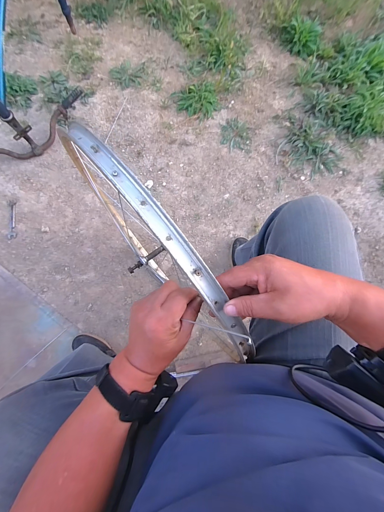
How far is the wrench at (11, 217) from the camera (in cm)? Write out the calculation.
Edge pixels: (12, 200), (12, 239)
True span across the line of sight ~ 14.8 cm
Span in pixels = 239 - 200 = 39 px
Focal length ~ 220 px
Depth = focal length * true span / span in pixels = 220 * 14.8 / 39 = 83.5 cm
